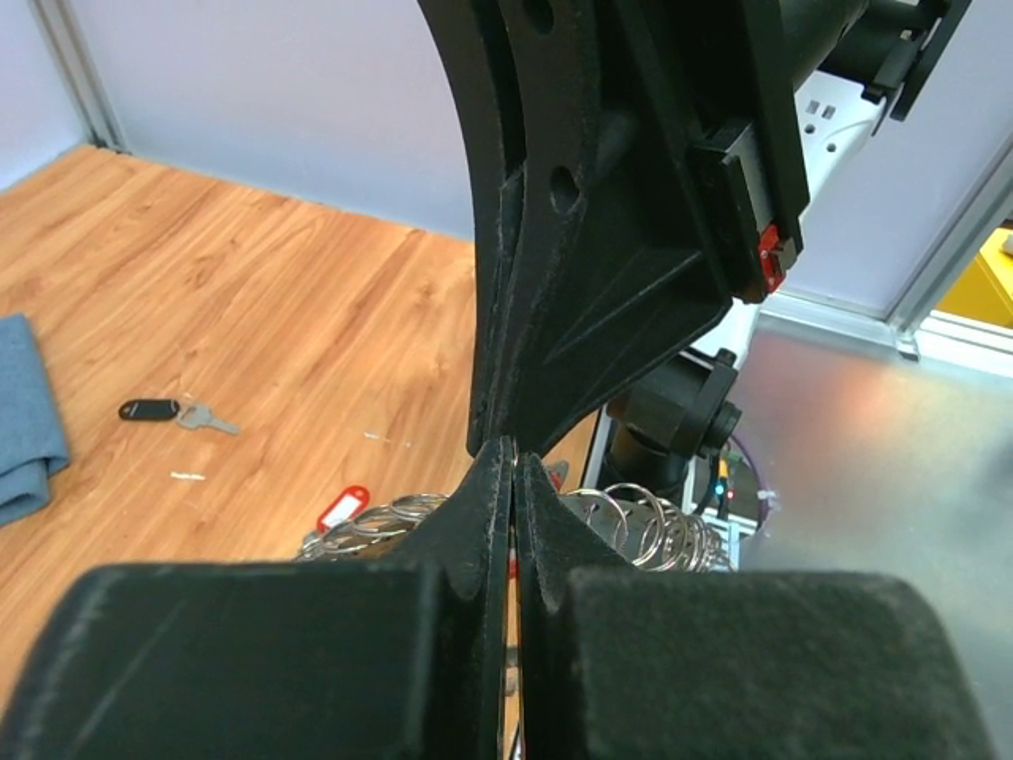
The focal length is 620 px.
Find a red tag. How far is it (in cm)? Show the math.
Location: (353, 499)
Opposite edges: (321, 533), (364, 489)
Size in pixels = sqrt((364 - 321)^2 + (533 - 489)^2) = 62 px
Physical size ≈ 4.5 cm
Depth = focal length * physical size / size in pixels = 620 * 4.5 / 62 = 45.0 cm
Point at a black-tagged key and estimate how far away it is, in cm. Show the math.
Location: (143, 410)
Opposite edges: (119, 410), (179, 410)
Size in pixels = 179 - 119 = 60 px
Physical size ≈ 5.0 cm
Depth = focal length * physical size / size in pixels = 620 * 5.0 / 60 = 51.7 cm
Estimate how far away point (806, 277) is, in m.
0.692
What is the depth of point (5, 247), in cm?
62.8
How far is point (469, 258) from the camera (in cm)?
69.1
